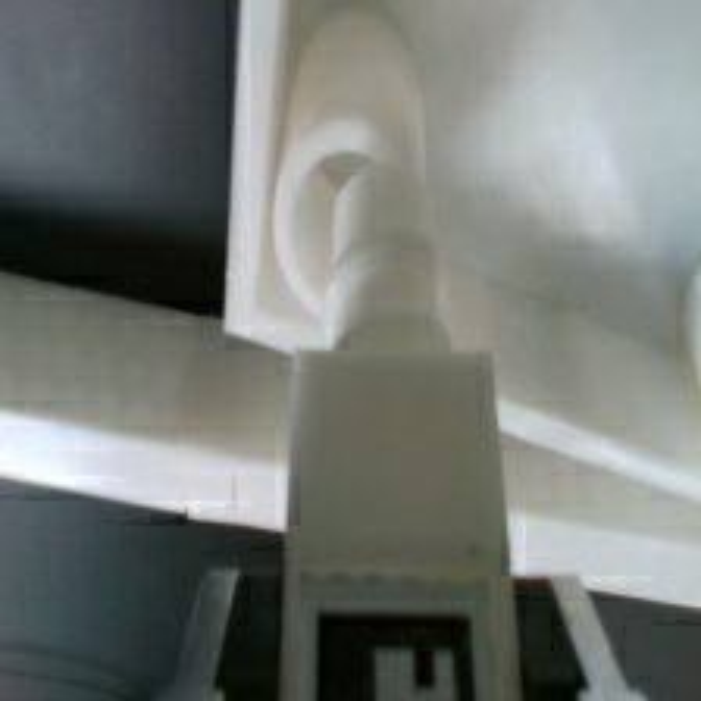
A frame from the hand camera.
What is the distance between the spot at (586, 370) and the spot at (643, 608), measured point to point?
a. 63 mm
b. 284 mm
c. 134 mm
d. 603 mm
c

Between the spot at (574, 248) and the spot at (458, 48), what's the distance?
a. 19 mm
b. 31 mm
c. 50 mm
c

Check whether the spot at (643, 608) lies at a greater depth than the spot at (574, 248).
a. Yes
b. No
a

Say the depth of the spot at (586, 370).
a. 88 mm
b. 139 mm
b

